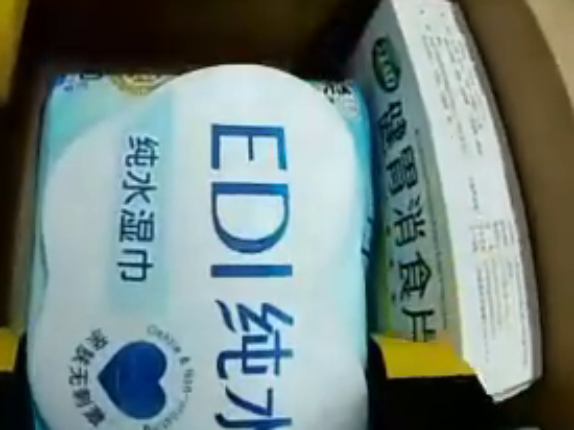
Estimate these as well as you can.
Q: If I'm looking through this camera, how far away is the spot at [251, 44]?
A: 15.7cm
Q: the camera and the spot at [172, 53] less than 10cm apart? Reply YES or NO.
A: NO
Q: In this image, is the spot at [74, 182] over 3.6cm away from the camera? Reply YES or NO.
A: YES
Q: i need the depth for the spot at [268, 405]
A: 8.6cm
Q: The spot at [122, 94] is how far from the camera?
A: 9.7cm
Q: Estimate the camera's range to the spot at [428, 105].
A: 10.9cm
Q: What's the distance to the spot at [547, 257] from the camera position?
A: 10.0cm
